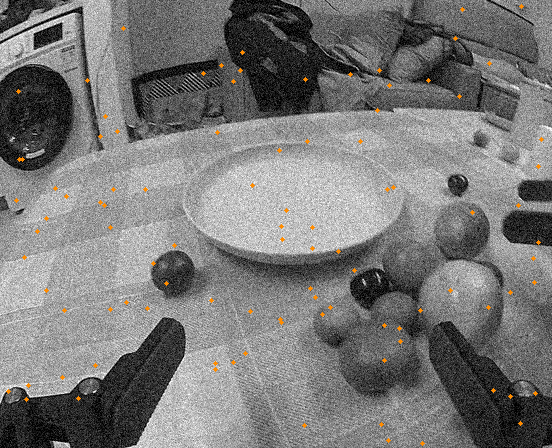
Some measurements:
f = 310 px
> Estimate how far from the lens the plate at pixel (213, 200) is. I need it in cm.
35.5 centimetres.
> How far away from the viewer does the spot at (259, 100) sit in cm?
118.8 centimetres.
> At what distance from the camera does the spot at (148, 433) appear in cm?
15.0 centimetres.
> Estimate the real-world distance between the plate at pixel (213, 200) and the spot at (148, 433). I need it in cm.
25.8 centimetres.
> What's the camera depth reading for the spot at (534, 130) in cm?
80.5 centimetres.
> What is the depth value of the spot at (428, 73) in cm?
184.5 centimetres.
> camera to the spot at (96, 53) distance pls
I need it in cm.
113.6 centimetres.
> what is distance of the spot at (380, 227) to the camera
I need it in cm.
27.4 centimetres.
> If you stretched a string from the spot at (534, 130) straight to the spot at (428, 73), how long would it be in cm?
128.8 centimetres.
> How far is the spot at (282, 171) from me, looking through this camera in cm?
40.6 centimetres.
